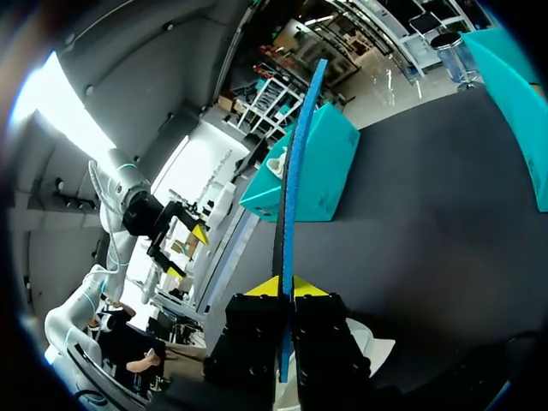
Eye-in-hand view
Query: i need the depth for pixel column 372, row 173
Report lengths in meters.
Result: 0.359
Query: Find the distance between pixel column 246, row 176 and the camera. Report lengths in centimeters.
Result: 463.8
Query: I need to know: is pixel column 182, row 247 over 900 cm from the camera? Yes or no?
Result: no
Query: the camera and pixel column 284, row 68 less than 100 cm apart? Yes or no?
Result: no
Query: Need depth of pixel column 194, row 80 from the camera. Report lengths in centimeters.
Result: 309.3
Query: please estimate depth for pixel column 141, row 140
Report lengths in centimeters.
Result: 306.0
